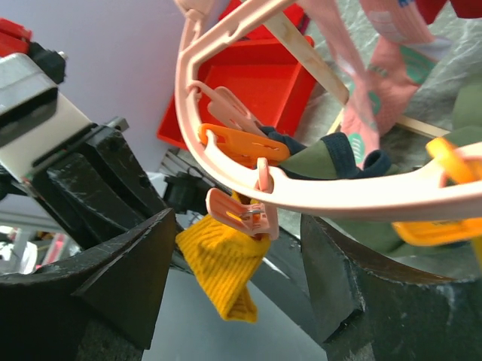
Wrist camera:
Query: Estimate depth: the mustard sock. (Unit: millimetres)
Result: About 191 mm
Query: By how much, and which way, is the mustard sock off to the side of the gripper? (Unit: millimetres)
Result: Left: 10 mm
